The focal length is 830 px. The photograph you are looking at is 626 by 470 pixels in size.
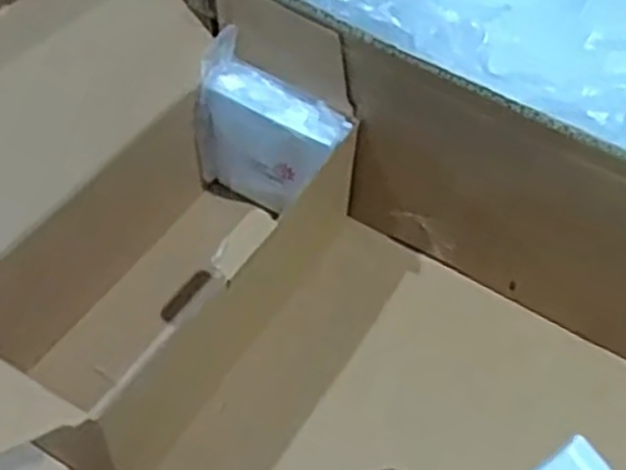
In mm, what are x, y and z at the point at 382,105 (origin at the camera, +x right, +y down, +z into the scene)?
(39, -71, 449)

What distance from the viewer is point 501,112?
40.0cm

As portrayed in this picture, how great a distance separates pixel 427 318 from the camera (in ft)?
2.61

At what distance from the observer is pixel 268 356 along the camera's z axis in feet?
1.57

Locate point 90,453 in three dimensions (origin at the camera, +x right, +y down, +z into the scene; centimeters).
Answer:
(-9.2, 9.1, 35.8)

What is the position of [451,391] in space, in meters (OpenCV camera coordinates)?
(0.131, 0.146, 0.772)

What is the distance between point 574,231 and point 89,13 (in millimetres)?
286

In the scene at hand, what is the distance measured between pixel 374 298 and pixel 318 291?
34 millimetres

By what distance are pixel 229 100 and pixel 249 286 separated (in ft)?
0.36

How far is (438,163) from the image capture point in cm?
45.9

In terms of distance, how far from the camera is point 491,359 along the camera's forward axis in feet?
2.50

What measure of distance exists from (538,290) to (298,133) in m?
0.17

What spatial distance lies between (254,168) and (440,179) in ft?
0.38

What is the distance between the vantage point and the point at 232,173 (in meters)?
0.53

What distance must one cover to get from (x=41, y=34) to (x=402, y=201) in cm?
21.9

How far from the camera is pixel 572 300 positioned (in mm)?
480

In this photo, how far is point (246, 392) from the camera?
0.47m

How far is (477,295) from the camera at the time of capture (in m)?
0.78
